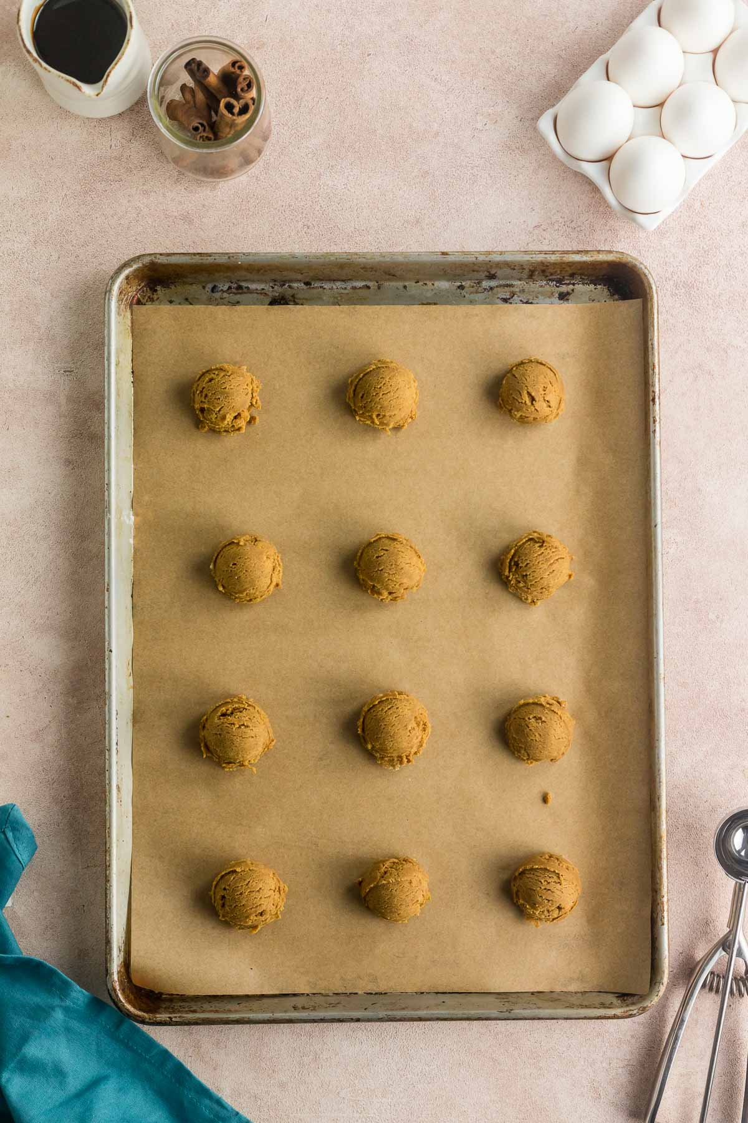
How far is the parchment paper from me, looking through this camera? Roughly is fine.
67 cm
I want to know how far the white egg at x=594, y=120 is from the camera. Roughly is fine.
67 cm
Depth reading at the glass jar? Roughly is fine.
65 cm
